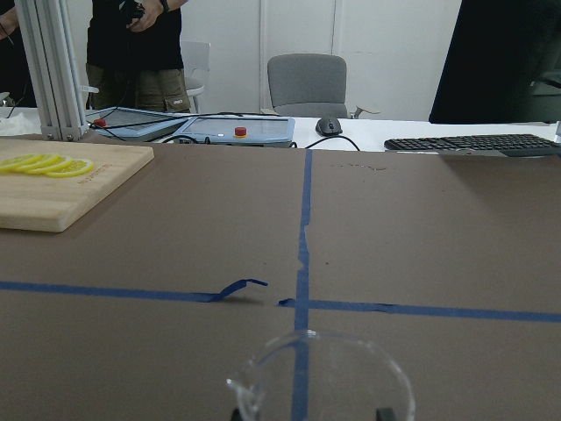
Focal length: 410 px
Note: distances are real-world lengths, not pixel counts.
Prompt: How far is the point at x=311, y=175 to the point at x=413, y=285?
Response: About 26.1 centimetres.

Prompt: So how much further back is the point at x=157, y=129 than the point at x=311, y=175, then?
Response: About 48.2 centimetres.

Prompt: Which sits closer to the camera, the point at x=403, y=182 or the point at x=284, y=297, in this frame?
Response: The point at x=284, y=297.

